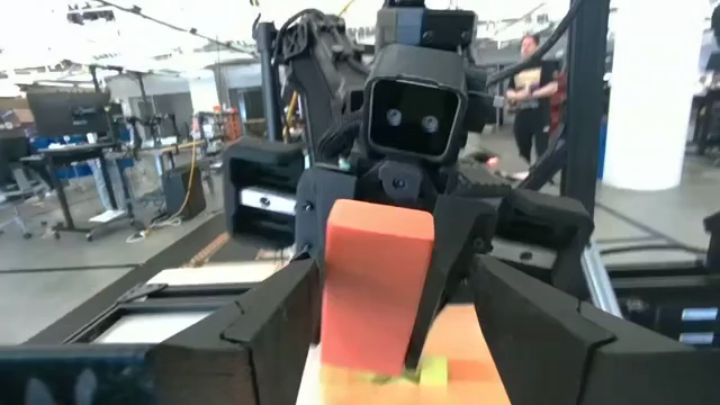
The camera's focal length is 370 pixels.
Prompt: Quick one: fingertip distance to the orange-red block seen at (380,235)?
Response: about 1.4 cm

